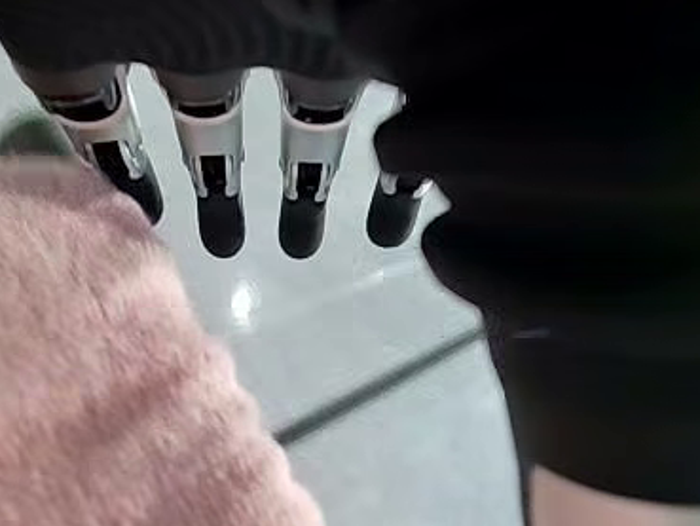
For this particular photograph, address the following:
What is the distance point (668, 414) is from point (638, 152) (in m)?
0.02

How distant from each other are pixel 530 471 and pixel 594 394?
0.01 metres

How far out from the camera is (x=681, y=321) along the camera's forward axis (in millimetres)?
52

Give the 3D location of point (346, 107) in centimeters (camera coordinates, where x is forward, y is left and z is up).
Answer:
(13.2, 0.1, 3.2)

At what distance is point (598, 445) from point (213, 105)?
98 millimetres

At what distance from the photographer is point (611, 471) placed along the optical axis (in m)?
0.06

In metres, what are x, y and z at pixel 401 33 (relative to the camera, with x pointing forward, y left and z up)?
(0.059, -0.004, 0.021)

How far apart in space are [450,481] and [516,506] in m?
0.03

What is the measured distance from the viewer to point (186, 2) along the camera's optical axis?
0.241 ft

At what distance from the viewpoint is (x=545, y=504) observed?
62 millimetres

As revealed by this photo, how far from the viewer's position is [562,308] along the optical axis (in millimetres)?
55

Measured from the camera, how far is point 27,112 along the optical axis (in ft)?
0.52

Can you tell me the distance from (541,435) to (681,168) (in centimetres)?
2.7

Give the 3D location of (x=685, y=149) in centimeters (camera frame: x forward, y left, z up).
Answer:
(5.0, -2.5, 0.8)

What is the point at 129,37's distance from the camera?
0.08m

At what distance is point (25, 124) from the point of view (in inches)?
6.13

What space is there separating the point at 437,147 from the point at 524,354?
21 mm

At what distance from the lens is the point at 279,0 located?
6.8cm
